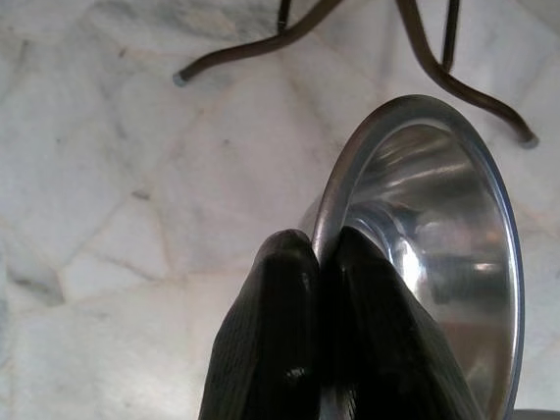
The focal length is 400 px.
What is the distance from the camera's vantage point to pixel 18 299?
2.371 ft

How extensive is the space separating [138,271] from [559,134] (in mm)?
812

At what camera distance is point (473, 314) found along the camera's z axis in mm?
170

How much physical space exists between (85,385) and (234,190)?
42.6 centimetres

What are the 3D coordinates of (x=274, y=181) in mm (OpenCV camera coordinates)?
(-10, -51, 718)

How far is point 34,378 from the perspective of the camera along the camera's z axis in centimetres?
70.0

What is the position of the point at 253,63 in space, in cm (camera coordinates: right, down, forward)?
(-5.1, -28.2, 77.4)

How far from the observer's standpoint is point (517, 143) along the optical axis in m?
0.731

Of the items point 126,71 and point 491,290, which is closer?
point 491,290

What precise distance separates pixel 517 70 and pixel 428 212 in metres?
0.777

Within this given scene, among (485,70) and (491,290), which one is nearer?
(491,290)

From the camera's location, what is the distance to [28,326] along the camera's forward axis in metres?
0.714

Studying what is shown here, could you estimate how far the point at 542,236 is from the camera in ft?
2.223

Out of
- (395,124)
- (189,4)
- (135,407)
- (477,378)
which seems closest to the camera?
(395,124)

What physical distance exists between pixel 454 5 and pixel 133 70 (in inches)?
23.37

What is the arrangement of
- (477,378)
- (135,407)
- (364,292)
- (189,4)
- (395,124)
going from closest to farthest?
(364,292) < (395,124) < (477,378) < (135,407) < (189,4)

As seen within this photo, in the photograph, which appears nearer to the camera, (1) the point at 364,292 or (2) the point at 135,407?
(1) the point at 364,292

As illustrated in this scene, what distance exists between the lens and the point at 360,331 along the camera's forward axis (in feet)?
0.206

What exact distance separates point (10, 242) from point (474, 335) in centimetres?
82.2

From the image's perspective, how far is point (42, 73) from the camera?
821 mm

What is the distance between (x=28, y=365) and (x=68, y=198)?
30.4 cm

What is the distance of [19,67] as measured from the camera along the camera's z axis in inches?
32.59

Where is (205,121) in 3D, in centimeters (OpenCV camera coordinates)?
(-13.9, -16.6, 75.2)
